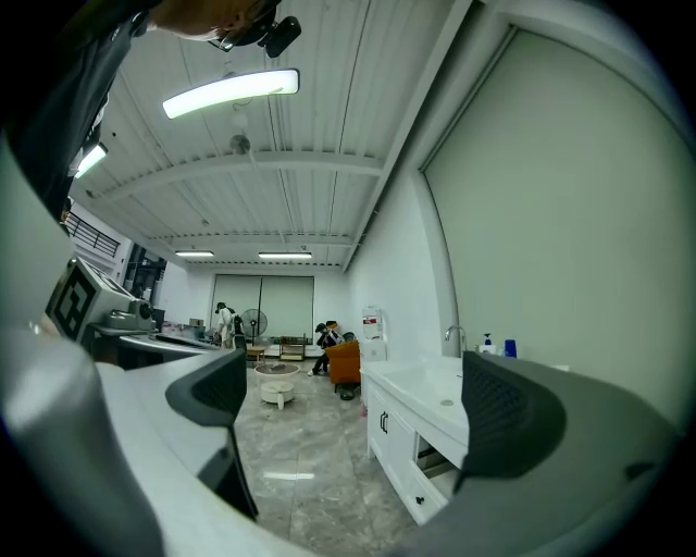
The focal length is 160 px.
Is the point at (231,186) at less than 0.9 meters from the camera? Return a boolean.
False
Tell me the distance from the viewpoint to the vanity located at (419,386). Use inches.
It's roughly 33.2 inches from the lens.
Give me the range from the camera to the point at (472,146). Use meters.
Roughly 0.789 meters from the viewpoint.
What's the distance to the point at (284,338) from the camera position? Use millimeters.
Estimated at 4117 millimeters.
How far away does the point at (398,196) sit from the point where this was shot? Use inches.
That's 64.1 inches.
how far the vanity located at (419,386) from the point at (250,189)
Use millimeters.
That's roughly 2774 millimeters.
